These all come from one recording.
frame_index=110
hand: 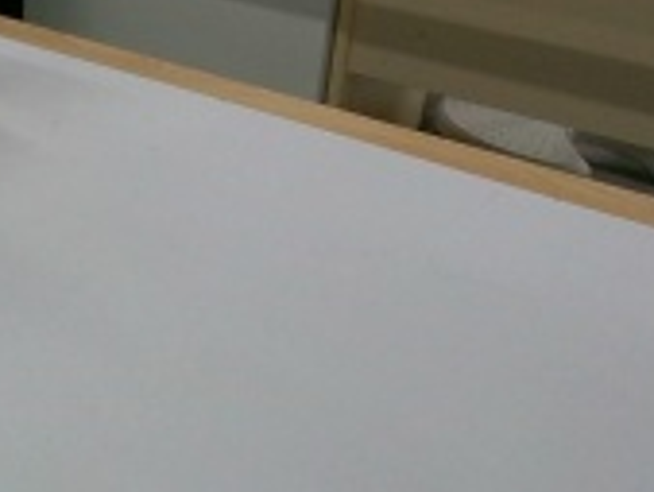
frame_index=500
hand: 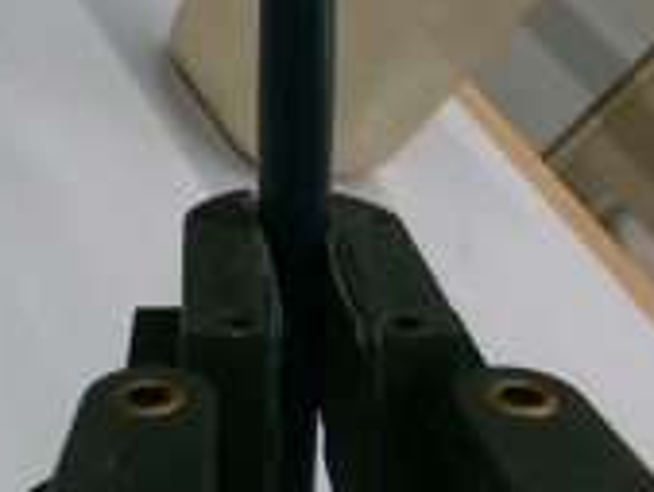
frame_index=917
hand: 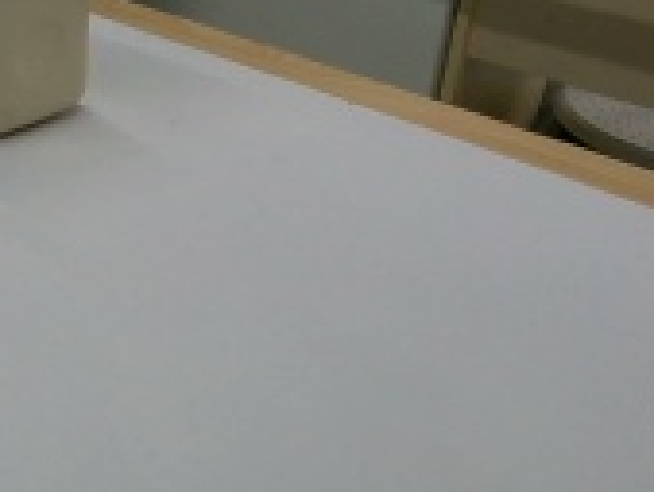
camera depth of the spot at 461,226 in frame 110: 40 centimetres
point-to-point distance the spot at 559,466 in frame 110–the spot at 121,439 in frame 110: 13 centimetres
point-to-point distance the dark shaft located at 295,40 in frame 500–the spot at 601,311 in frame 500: 32 centimetres
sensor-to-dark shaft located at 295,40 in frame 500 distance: 8 centimetres
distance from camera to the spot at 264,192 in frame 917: 37 centimetres
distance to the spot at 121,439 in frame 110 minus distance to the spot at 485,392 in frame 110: -5 centimetres
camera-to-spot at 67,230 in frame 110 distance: 34 centimetres
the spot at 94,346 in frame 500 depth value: 19 centimetres
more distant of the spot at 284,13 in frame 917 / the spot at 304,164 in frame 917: The spot at 284,13 in frame 917
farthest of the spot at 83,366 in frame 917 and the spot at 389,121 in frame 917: The spot at 389,121 in frame 917
